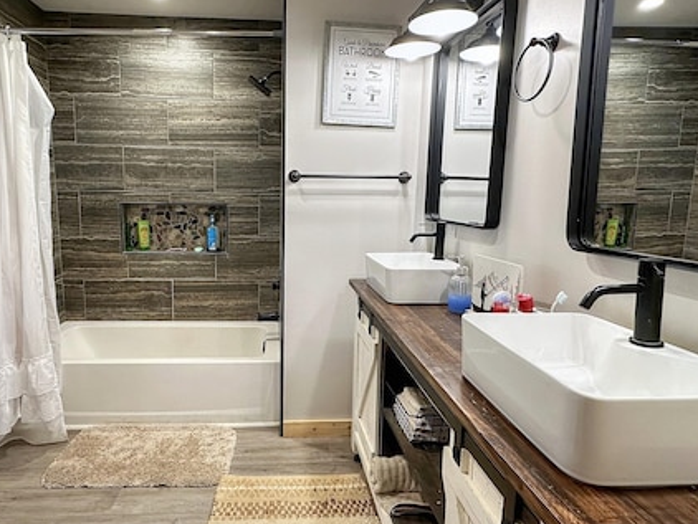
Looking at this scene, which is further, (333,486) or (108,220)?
(108,220)

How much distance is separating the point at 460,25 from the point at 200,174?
6.53 feet

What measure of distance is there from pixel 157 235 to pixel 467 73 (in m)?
2.26

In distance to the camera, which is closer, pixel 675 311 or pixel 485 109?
pixel 675 311

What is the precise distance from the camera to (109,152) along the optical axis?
2847 millimetres

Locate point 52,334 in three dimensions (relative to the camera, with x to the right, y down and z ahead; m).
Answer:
(-1.58, 0.38, 2.17)

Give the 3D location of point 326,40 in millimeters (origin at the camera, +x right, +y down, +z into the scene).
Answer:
(-123, -1082, 2140)

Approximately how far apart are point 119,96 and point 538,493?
10.3ft

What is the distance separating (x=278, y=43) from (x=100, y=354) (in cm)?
250

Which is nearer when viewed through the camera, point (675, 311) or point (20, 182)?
point (675, 311)

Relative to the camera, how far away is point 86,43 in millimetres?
2708

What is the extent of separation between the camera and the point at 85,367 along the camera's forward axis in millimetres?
2325

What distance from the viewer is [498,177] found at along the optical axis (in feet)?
5.65

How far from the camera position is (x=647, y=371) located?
98 cm

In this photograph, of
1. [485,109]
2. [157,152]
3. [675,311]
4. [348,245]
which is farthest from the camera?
[157,152]

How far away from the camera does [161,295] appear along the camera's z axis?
307 centimetres

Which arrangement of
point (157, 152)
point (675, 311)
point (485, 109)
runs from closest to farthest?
point (675, 311)
point (485, 109)
point (157, 152)

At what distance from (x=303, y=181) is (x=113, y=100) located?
1.63 meters

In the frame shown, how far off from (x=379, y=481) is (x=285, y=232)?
120 cm

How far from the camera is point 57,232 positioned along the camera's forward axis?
285 cm

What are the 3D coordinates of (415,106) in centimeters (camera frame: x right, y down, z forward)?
(32, -80, 232)

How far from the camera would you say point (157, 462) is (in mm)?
2109

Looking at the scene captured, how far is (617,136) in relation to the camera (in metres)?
1.20
